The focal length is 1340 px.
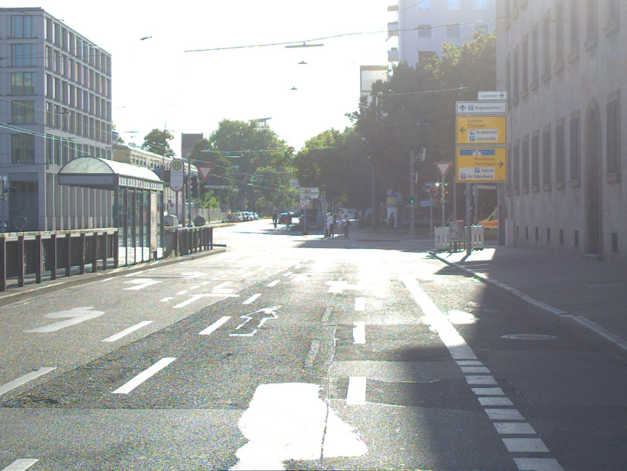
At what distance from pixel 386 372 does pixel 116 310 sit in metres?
9.44

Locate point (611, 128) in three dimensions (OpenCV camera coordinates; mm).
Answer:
(8628, -3071, 39093)

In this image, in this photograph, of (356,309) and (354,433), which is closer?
(354,433)

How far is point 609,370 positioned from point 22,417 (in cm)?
633

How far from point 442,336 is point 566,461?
29.5 ft

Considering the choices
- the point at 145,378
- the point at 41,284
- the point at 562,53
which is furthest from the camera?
the point at 562,53

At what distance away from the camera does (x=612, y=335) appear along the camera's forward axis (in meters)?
17.0

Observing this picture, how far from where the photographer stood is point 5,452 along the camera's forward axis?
877 cm

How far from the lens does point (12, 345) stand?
15759 millimetres

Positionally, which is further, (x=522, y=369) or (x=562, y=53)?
(x=562, y=53)

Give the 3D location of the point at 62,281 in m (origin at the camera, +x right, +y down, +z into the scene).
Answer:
(-5.45, 0.98, 29.02)

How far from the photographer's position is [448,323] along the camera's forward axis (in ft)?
64.7

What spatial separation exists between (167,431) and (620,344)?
25.8 feet

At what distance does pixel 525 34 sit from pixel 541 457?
54545 millimetres

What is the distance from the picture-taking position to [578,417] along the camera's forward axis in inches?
413

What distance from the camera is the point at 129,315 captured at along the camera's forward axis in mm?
21085

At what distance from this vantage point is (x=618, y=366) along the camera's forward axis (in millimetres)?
14250

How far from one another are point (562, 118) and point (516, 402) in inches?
1556

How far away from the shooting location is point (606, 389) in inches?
482

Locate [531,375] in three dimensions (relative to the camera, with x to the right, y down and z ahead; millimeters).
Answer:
(2130, 1348, 13140)

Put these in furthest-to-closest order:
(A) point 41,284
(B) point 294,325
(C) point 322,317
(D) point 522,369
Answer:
1. (A) point 41,284
2. (C) point 322,317
3. (B) point 294,325
4. (D) point 522,369

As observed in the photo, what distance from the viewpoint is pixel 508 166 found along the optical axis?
52899mm

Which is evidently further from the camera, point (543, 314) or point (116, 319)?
point (543, 314)
